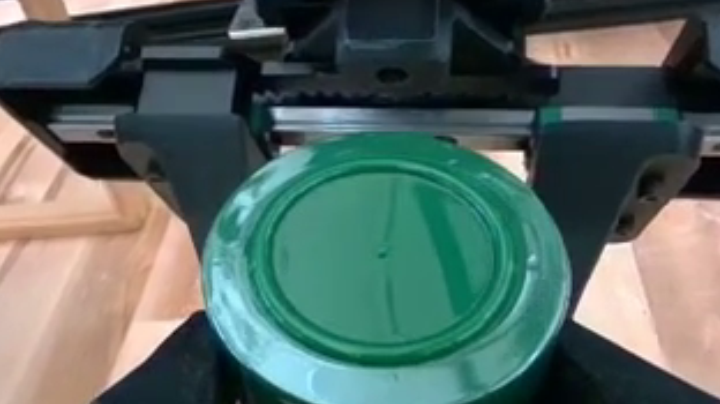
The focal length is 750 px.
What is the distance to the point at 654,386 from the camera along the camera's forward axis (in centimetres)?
8.1

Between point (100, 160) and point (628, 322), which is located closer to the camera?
point (100, 160)

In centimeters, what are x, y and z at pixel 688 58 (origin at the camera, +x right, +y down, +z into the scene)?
(6.4, -2.8, 15.3)

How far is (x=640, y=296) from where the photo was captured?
307 millimetres

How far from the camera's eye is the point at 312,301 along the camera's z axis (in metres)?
0.09

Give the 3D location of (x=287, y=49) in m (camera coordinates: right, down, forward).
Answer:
(-0.017, -0.034, 0.168)

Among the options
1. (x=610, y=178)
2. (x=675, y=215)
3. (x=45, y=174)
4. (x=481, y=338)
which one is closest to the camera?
(x=481, y=338)

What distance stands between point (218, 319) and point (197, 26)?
0.48 meters

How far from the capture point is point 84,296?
355mm

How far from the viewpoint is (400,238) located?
0.09m

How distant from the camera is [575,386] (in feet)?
0.28

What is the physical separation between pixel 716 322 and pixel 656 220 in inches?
2.32

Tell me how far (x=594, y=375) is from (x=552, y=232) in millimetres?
18

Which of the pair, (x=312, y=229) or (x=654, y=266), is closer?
(x=312, y=229)

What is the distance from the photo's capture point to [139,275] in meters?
0.36

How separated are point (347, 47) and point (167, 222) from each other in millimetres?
264

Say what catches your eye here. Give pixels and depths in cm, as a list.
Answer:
- green cap (384, 273): 8.9 cm

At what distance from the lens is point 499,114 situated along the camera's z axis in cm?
16.4
